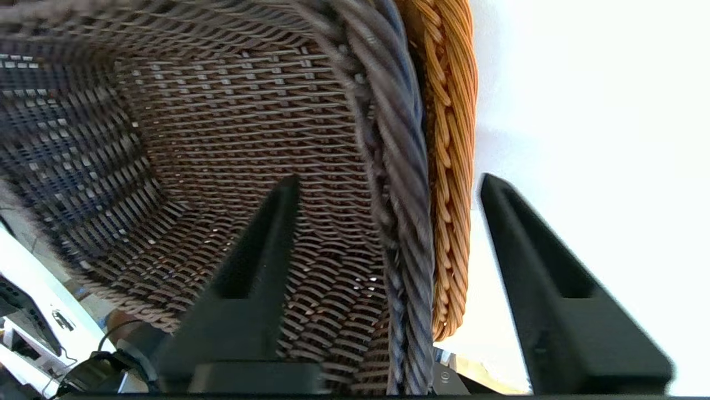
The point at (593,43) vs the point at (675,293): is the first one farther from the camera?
No.
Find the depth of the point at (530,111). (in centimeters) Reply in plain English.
The picture puts the point at (530,111) at a depth of 23.5 cm.
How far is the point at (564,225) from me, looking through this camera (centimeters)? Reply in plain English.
The point at (564,225) has a depth from the camera of 25.5 cm.
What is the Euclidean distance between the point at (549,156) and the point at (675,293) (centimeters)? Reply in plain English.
The segment joining the point at (549,156) and the point at (675,293) has a length of 12.6 cm.
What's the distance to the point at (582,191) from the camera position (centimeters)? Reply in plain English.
Along the camera's viewing axis, the point at (582,191) is 24.0 cm out.
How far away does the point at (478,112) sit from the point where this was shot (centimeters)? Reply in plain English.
The point at (478,112) has a depth from the camera of 25.0 cm.
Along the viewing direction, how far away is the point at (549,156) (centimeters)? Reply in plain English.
The camera is separated from the point at (549,156) by 24.1 cm.
